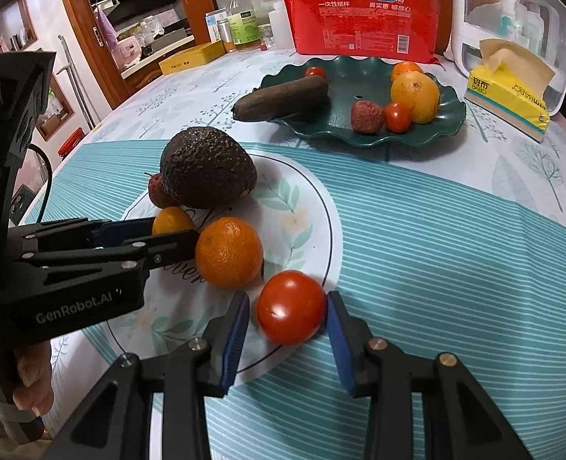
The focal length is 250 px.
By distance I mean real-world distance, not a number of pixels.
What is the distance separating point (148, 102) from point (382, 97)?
17.91 inches

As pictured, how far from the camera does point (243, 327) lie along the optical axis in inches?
4.09

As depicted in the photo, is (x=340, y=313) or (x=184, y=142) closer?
(x=340, y=313)

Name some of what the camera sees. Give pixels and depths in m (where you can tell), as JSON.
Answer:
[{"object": "green wavy plate", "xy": [345, 80], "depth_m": 0.276}, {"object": "small yellow-orange fruit", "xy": [172, 218], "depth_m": 0.148}, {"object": "dark avocado", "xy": [206, 167], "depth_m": 0.147}, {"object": "yellow tissue box", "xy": [507, 92]}, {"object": "red tomato", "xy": [291, 307], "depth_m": 0.105}, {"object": "red bumpy fruit", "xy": [157, 191], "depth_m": 0.178}]

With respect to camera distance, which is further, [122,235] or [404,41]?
[404,41]

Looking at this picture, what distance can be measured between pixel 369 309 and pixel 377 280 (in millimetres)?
18

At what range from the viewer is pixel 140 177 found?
23.6cm

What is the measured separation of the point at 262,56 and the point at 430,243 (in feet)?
1.70

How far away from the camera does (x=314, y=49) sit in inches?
15.03

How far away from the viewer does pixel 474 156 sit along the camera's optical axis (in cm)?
17.2

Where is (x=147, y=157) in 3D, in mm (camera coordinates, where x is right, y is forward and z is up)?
(-168, 259, 90)

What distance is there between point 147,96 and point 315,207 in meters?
0.54

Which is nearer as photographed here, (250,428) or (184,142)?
(250,428)

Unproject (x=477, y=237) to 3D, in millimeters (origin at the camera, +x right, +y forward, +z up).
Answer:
(135, 129, -5)

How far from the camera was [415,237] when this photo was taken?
140mm

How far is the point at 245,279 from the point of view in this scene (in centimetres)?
12.6

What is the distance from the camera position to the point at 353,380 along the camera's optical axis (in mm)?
65

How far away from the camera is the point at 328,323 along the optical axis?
108mm
